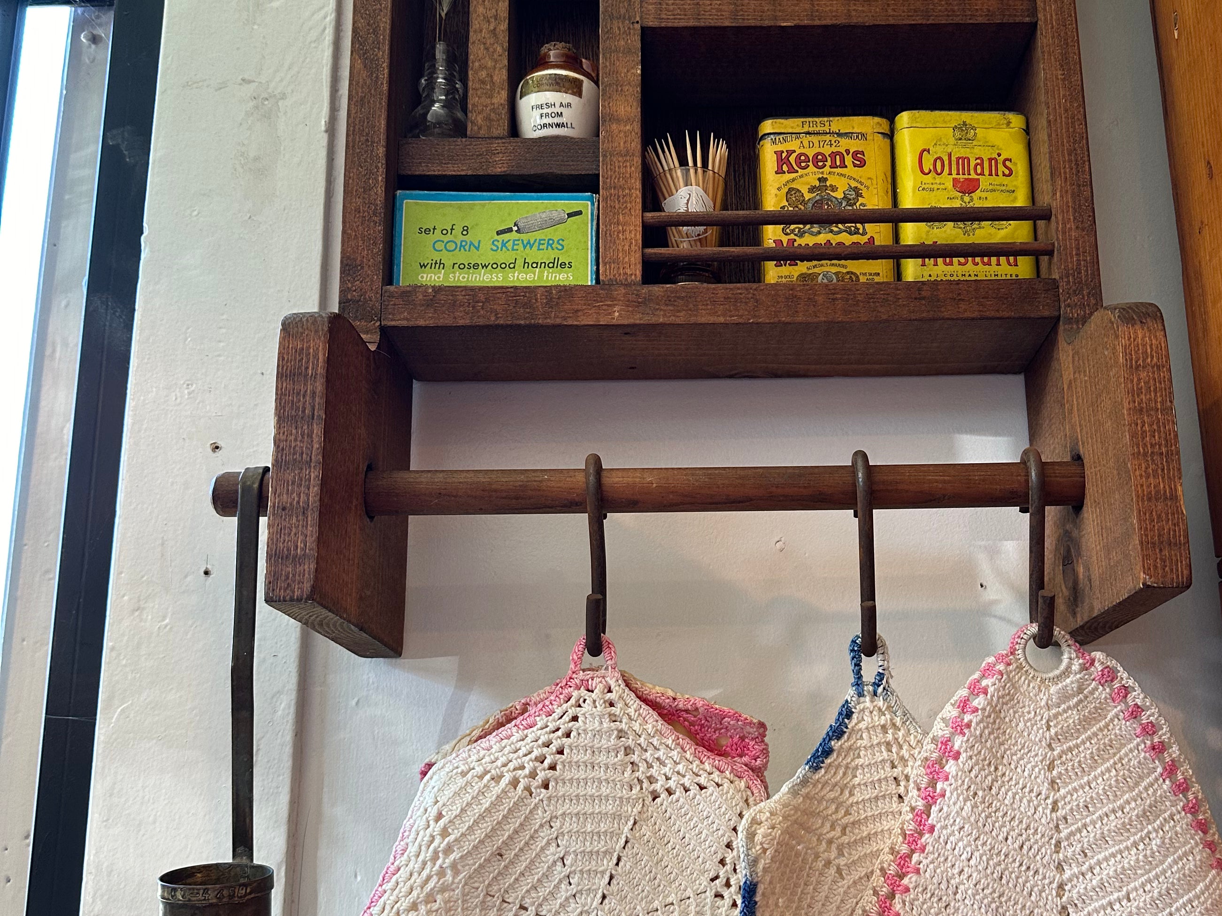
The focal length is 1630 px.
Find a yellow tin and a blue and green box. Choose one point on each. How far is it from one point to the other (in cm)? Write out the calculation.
Yellow tin: pixel (962, 181), depth ≈ 83.7 cm
Blue and green box: pixel (495, 240), depth ≈ 82.0 cm
Offset in the image plane ≈ 24.0 cm
Depth offset = 83.7 - 82.0 = 1.7 cm
Total distance = sqrt(offset in the image plane^2 + depth offset^2) = sqrt(24.0^2 + 1.7^2) = 24.1 cm
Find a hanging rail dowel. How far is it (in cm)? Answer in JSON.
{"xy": [689, 493], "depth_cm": 74.1}
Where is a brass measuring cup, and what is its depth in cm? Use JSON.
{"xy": [237, 885], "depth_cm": 69.6}
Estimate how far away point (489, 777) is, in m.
0.728
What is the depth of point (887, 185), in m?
0.852
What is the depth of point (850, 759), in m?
0.723
